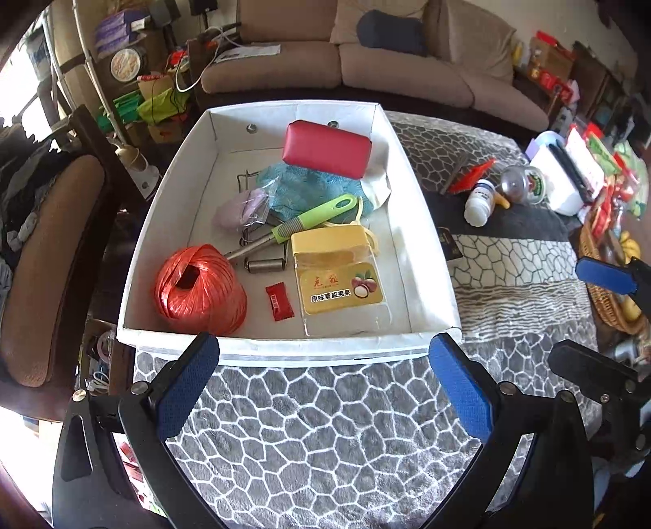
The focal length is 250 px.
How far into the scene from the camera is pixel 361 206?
341 mm

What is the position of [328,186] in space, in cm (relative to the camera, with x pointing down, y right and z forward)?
(-11.7, 0.7, 37.5)

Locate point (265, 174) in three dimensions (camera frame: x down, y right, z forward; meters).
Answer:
(-0.136, -0.090, 0.364)

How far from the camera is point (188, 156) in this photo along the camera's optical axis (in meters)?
0.312

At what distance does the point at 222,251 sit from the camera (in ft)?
1.087

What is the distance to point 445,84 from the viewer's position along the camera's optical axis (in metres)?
0.826

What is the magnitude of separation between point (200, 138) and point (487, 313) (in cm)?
52.5

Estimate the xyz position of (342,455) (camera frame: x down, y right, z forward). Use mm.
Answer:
(216, 21, 219)

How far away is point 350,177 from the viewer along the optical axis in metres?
0.363

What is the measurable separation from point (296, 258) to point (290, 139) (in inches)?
6.93

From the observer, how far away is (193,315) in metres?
0.206

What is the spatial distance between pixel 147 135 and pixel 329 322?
1595mm

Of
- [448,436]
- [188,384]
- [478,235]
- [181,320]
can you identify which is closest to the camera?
[188,384]

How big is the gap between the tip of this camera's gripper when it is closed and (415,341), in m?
0.098

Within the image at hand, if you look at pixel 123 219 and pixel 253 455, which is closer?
pixel 253 455

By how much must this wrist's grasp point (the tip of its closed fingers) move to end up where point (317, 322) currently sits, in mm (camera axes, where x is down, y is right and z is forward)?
(21, -5, 102)

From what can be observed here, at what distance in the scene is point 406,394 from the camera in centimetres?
25.5

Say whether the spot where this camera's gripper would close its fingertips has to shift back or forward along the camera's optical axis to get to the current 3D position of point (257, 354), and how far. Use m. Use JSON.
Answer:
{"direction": "forward", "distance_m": 0.046}

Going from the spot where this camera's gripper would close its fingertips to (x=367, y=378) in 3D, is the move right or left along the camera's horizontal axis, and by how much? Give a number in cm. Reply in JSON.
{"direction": "right", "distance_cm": 5.0}

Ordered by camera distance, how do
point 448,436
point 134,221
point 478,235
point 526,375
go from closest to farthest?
1. point 448,436
2. point 526,375
3. point 478,235
4. point 134,221

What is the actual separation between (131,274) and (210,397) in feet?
0.541

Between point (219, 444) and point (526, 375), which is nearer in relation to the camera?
point (219, 444)

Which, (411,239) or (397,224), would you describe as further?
(397,224)

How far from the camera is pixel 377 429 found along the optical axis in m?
0.235

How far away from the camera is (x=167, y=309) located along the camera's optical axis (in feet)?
0.660

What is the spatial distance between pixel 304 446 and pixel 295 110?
492mm

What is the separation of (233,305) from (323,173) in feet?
0.824
